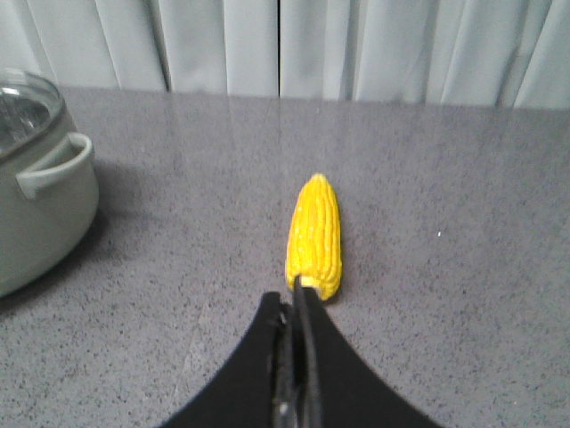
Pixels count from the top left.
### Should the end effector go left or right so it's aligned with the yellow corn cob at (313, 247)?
From what I can see, right.

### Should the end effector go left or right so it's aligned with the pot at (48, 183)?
From what I can see, left.

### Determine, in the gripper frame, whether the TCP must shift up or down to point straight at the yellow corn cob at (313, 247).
Shift down.

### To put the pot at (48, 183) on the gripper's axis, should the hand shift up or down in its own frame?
Go down.

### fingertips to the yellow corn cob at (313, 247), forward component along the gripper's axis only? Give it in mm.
About 255 mm.

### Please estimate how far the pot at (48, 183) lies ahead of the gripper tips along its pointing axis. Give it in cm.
23.8 cm.

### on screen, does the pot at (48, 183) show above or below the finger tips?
The pot at (48, 183) appears above the finger tips in the image.

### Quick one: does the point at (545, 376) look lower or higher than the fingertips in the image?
The point at (545, 376) is lower in the image.

